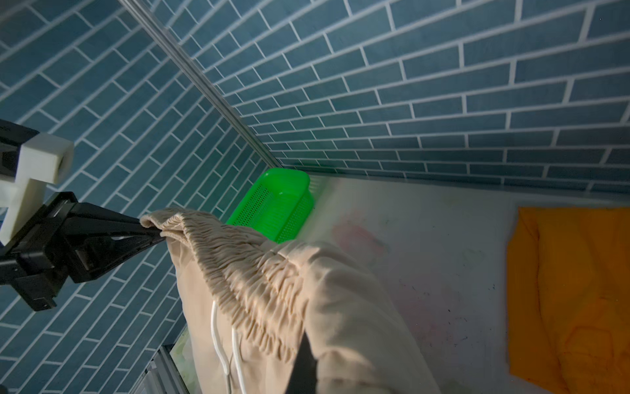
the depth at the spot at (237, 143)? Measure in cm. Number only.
85
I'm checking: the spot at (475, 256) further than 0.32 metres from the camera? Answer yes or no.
Yes
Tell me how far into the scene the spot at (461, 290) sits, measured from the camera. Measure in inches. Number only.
17
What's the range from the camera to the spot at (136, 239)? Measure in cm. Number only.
24
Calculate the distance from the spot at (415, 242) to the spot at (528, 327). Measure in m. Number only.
0.23
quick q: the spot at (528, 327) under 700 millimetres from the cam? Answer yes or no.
Yes
